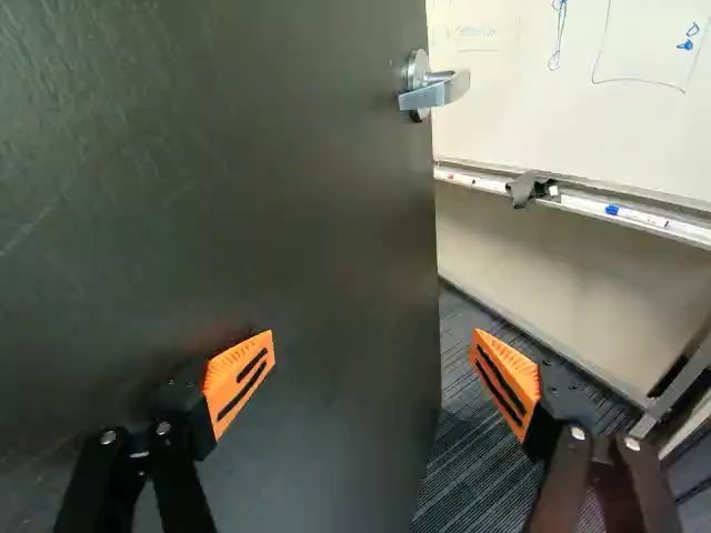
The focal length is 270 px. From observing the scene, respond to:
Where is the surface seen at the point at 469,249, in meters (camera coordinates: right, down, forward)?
(0.529, -0.146, 1.334)

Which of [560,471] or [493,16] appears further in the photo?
[493,16]

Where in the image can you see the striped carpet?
(478, 489)

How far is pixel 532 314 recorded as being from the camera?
1127 mm

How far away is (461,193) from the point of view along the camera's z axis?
49.34 inches

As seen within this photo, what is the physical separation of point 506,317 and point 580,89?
854 millimetres

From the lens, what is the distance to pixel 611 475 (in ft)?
0.31

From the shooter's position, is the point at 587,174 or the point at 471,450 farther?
the point at 471,450

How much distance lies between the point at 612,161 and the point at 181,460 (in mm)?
879

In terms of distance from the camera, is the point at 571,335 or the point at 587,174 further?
the point at 571,335

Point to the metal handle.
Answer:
(428,91)

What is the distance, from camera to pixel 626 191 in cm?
59.1

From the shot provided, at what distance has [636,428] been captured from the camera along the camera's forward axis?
70.6 centimetres

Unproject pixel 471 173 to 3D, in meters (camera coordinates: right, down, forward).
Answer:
(0.386, -0.378, 0.953)

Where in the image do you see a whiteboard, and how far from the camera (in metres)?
(511, 100), 0.733 metres

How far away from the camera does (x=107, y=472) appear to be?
0.286 feet

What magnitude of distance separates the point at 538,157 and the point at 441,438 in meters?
0.93

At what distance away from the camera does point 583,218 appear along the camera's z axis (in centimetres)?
82.4

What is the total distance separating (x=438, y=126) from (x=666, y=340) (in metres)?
1.01

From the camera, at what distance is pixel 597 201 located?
0.65 metres
